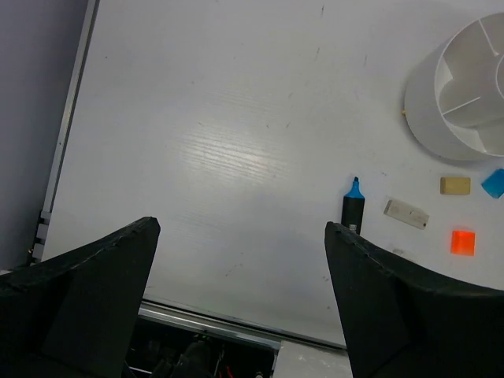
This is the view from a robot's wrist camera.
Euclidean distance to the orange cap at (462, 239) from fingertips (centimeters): 38.3
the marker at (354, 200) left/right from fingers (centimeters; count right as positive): 13.7
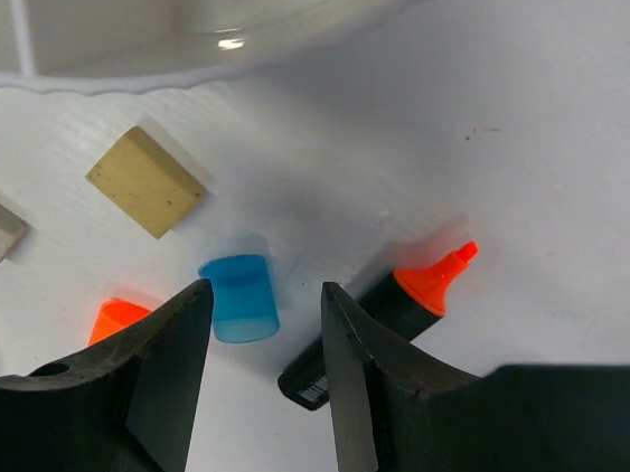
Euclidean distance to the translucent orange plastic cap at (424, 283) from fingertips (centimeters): 6.0
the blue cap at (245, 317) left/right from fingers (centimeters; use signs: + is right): -0.8
